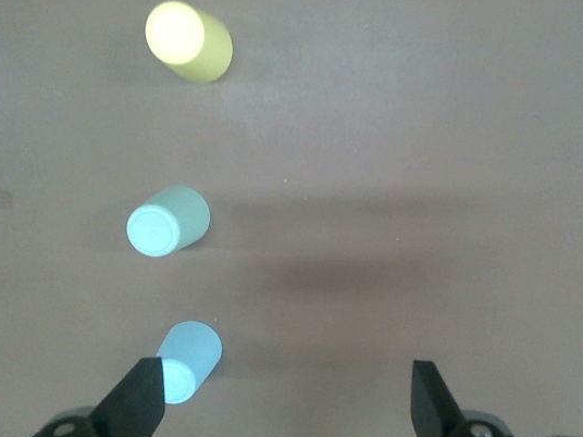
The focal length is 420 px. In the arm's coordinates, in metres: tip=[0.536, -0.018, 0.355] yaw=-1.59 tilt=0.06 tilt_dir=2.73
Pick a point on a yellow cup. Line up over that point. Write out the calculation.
Yellow cup: pixel (185, 36)
Going straight down, the gripper lands at: (315, 215)
Gap right in the picture ≈ -0.116 m
Gap up in the picture ≈ 0.188 m
Picture right, in the arm's axes = (cos(yaw), sin(yaw)) = (cos(-1.59), sin(-1.59)) = (-0.019, -1.000)
Picture up, in the arm's axes = (-sin(yaw), cos(yaw)) = (1.000, -0.019)
Move = gap right · picture right + gap up · picture up = -0.116 · (-0.019, -1.000) + 0.188 · (1.000, -0.019) = (0.190, 0.112) m
Goal = tip + move = (0.536, -0.018) + (0.190, 0.112) = (0.726, 0.094) m
Distance to move = √(0.190² + 0.112²) = 0.221 m
Already lined up (within 0.02 m)? 0.221 ≥ 0.02, so no
